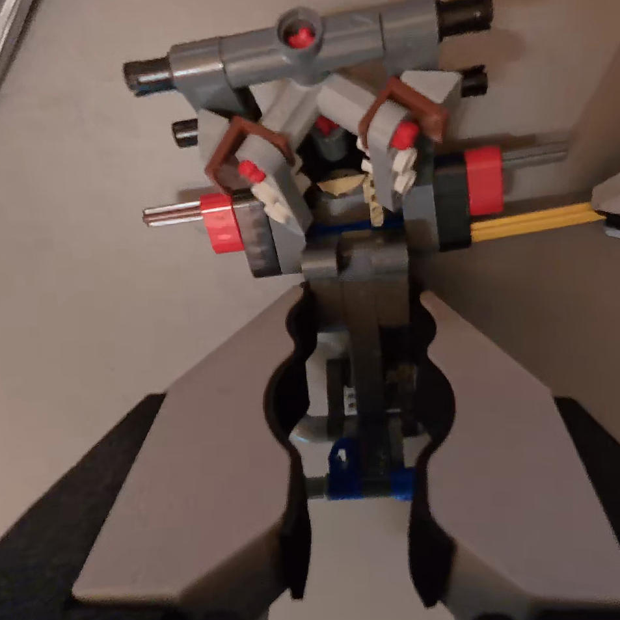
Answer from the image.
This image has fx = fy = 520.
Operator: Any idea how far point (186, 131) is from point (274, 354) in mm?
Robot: About 55 mm.
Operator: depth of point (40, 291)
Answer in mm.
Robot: About 168 mm.
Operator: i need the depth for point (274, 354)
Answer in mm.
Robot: About 106 mm.
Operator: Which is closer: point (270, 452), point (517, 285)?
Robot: Point (270, 452).
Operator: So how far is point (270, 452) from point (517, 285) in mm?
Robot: About 97 mm.
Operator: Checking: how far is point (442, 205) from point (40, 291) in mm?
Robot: About 122 mm.
